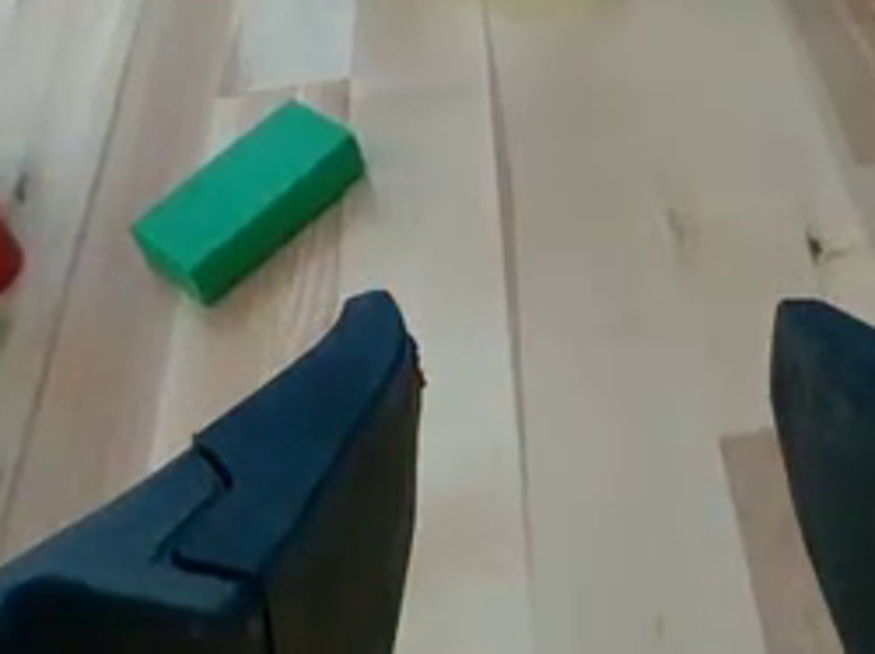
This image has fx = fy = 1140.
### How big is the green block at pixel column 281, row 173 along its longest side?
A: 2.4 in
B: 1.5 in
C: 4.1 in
A

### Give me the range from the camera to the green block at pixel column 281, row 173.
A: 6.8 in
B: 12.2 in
B

